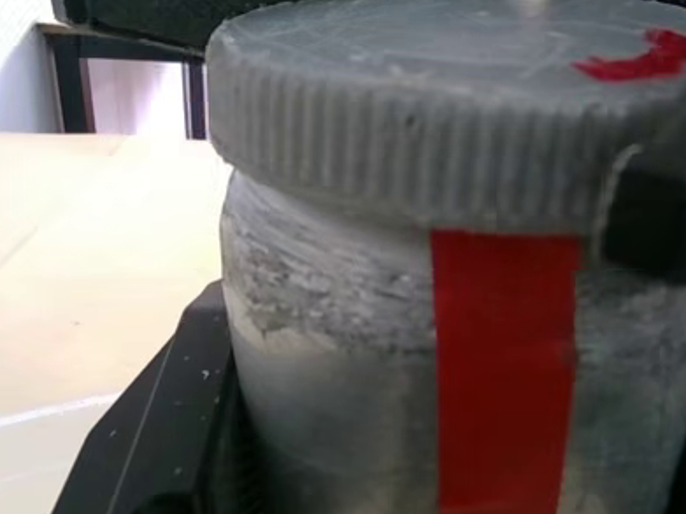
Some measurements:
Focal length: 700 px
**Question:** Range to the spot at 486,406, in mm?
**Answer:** 55 millimetres or so.

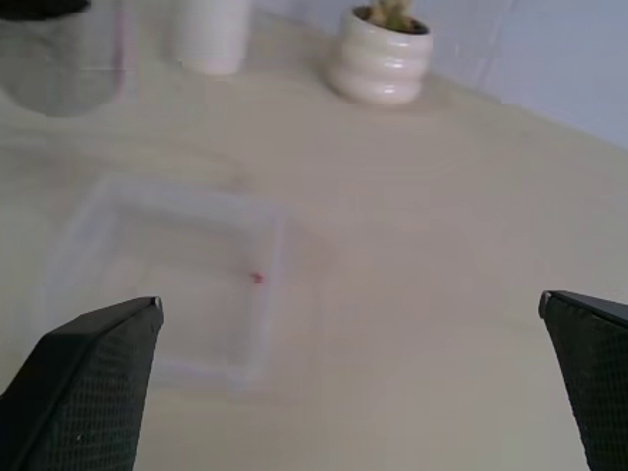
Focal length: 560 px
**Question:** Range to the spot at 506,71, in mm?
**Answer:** 679 millimetres or so.

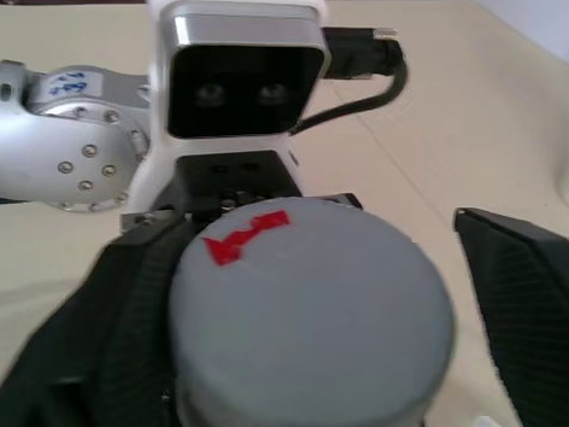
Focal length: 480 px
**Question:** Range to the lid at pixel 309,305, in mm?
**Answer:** 75 millimetres or so.

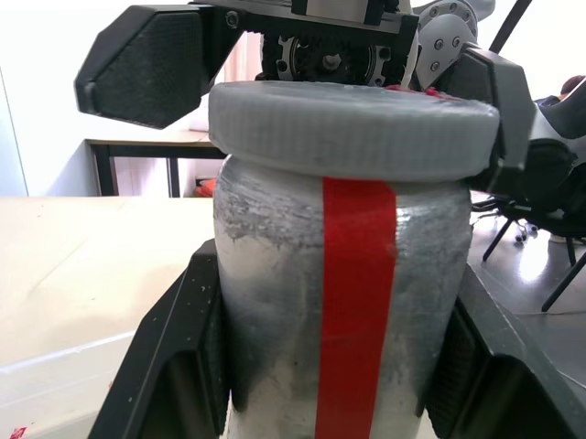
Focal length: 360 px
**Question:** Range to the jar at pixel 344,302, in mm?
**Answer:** 56 millimetres or so.

